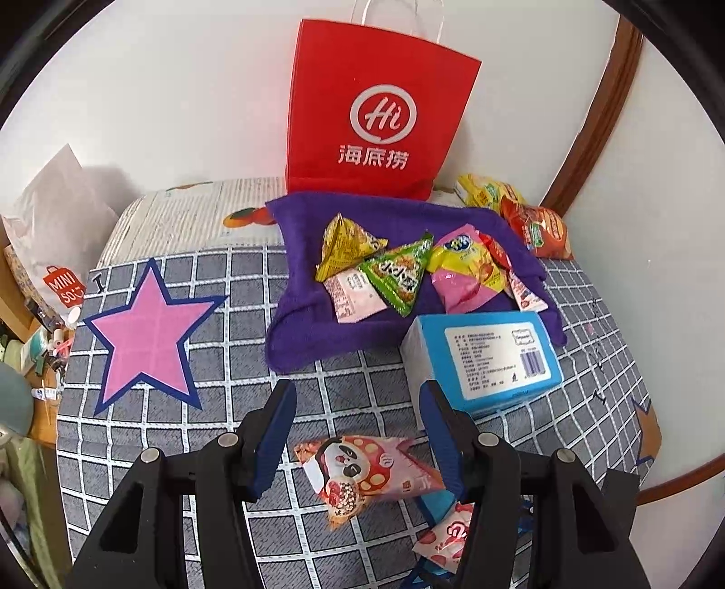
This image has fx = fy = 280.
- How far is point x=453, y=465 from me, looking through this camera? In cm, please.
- roughly 7.1 centimeters
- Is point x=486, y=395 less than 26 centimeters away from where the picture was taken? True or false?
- true
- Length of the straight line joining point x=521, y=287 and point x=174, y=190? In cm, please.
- roughly 55.4 centimeters
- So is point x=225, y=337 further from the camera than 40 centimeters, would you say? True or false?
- false
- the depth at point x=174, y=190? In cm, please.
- roughly 36.0 centimeters
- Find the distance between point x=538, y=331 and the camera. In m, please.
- roughly 0.250 meters
